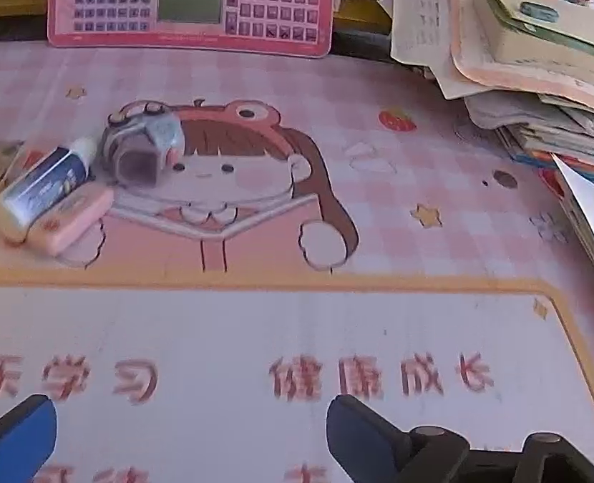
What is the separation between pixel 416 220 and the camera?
39.8cm

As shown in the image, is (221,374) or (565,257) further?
(565,257)

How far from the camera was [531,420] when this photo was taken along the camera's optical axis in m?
0.287

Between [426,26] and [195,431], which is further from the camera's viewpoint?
[426,26]

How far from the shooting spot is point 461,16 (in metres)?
0.518

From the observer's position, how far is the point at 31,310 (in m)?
0.278

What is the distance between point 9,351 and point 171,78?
0.328 m

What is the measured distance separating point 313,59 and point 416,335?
1.205 ft

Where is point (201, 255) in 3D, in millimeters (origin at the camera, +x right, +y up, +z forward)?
(-60, -8, 333)

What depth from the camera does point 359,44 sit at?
0.608m

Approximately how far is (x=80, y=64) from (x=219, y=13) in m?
0.158

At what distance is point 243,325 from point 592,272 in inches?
11.68

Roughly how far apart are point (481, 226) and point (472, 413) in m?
0.171

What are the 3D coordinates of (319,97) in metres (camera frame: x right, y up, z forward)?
(0.025, 0.139, 0.510)

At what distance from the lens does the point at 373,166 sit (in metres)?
0.439

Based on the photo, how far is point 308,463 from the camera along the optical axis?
24.7 centimetres

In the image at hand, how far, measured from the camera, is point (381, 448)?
0.329ft

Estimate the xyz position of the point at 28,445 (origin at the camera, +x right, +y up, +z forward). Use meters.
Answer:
(-0.059, -0.046, 0.103)

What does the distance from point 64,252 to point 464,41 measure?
0.410m

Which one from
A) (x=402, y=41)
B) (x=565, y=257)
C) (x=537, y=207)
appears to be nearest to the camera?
(x=565, y=257)

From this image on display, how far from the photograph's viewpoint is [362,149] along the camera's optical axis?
455mm

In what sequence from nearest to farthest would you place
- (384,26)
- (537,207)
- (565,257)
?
(565,257)
(537,207)
(384,26)

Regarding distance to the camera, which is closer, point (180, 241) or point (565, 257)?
point (180, 241)
